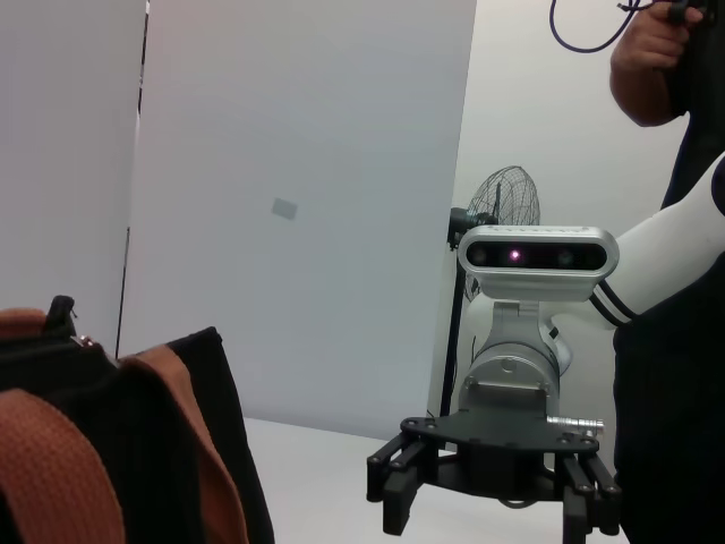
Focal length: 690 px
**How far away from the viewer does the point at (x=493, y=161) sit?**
2.36 m

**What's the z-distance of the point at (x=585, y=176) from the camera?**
2.25 m

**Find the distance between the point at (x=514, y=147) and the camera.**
2.29 m

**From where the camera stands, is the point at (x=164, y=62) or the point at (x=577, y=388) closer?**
the point at (x=164, y=62)

